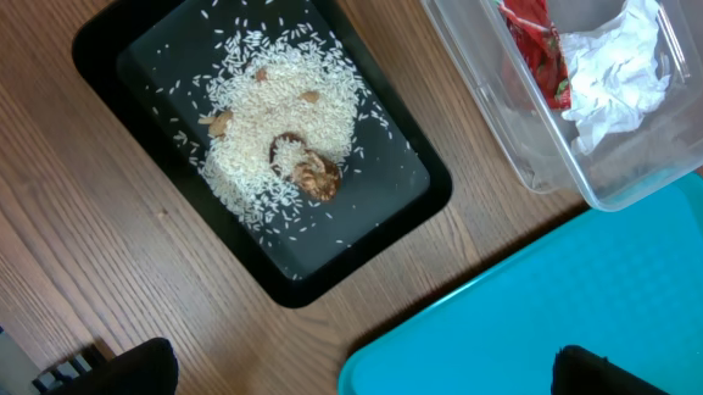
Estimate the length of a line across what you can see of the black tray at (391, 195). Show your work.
Physical size: about 19.9 cm
Edges: (177, 188), (357, 37)
Apparent size = sqrt((357 - 177)^2 + (188 - 37)^2) = 235 px
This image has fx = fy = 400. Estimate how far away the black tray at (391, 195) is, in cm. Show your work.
Depth = focal length * physical size / apparent size = 400 * 19.9 / 235 = 33.9 cm
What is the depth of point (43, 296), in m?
0.360
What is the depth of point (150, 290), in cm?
36.7
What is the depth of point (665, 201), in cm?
38.9
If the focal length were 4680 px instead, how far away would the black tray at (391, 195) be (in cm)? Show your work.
Depth = focal length * physical size / apparent size = 4680 * 19.9 / 235 = 396.3 cm
